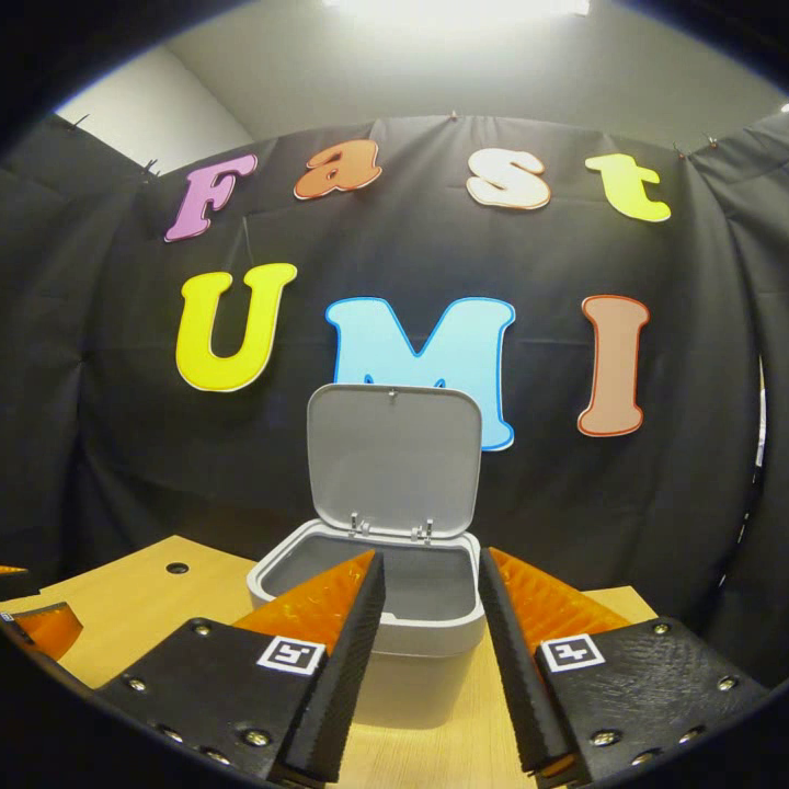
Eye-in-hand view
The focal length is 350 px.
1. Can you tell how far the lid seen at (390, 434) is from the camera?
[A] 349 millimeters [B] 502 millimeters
A
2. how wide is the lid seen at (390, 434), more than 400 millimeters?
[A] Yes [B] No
B
